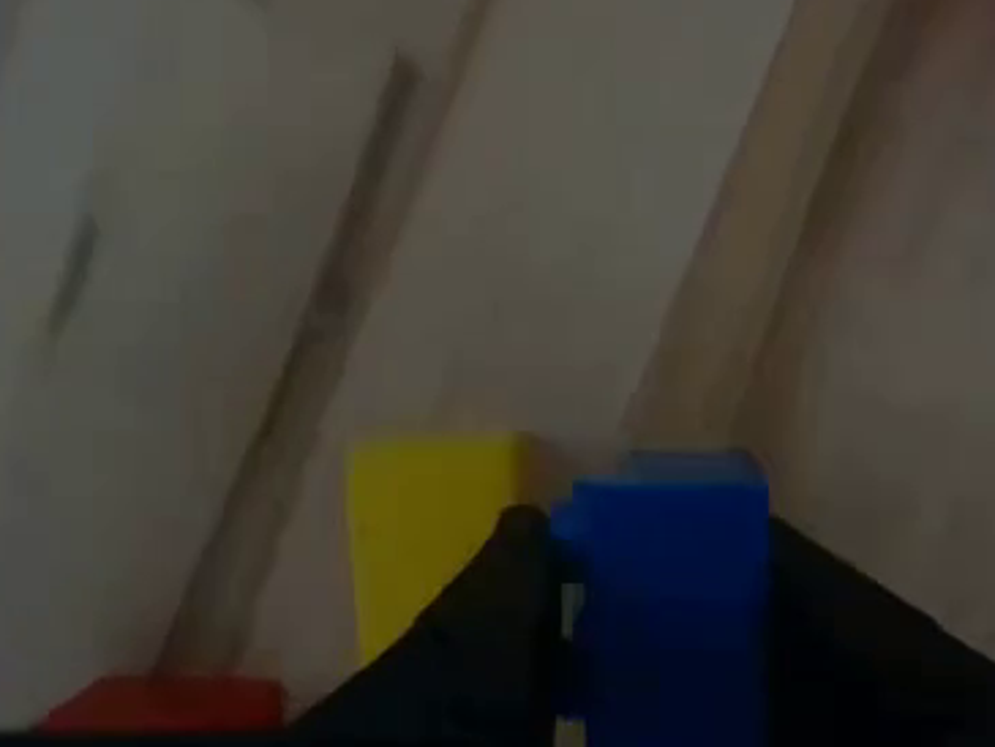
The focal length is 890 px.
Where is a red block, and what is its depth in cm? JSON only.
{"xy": [167, 707], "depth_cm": 13.4}
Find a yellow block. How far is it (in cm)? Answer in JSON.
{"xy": [432, 532], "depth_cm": 12.4}
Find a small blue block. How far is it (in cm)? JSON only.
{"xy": [674, 549], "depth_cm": 9.0}
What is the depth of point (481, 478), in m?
0.123
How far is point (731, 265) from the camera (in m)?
0.137
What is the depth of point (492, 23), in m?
0.136
